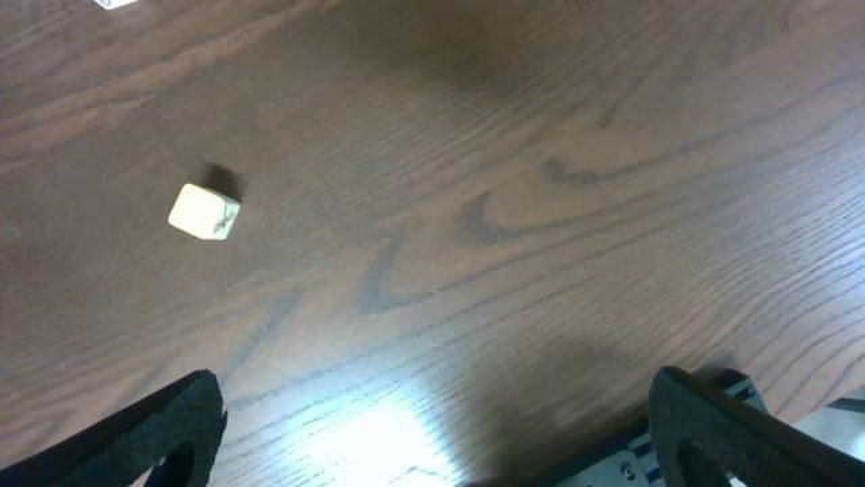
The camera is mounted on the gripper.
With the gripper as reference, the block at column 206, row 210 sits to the left.
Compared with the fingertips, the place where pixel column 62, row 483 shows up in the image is lower.
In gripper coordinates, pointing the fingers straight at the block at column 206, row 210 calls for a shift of 15.3 cm left and 3.3 cm down.
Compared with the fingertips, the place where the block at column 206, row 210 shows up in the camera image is higher.
